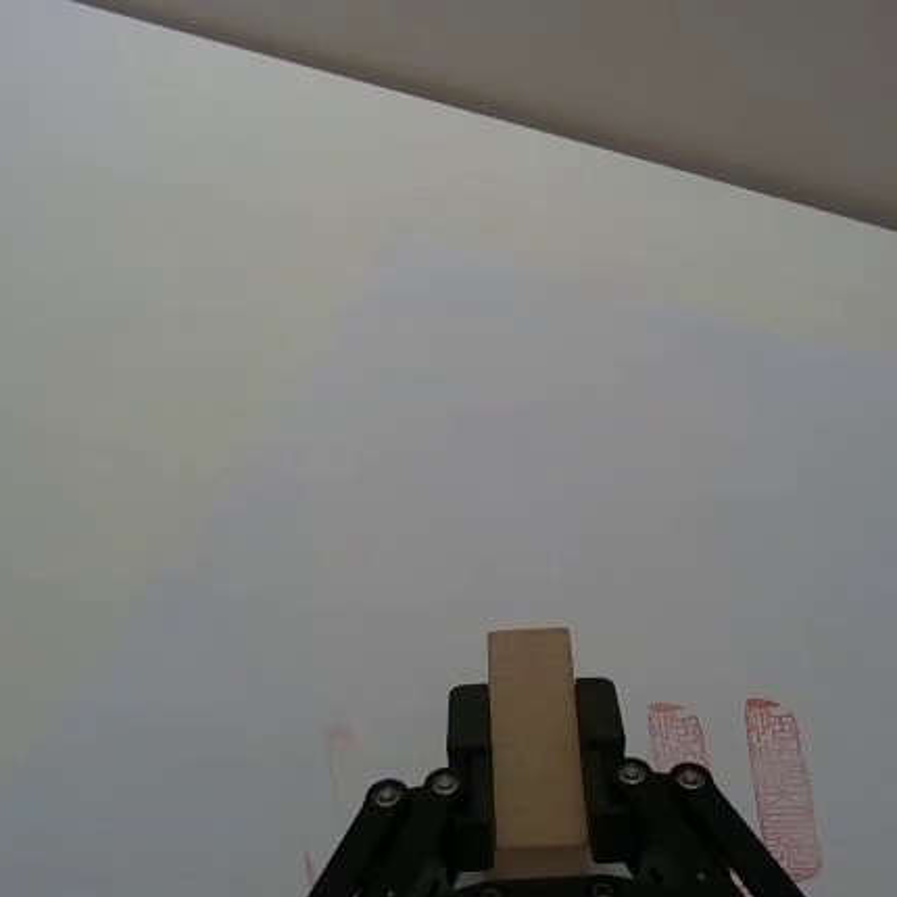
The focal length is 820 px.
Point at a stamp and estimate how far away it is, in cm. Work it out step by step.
Pixel: (785, 802)
Edge pixels: (756, 793), (809, 785)
Apparent span = sqrt((809 - 756)**2 + (793 - 785)**2) = 54 px
Actual span ~ 1.3 cm
Depth = focal length * actual span / apparent span = 820 * 1.3 / 54 = 19.7 cm
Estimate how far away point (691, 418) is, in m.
0.230
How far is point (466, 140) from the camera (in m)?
0.278
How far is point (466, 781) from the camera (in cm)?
15.5
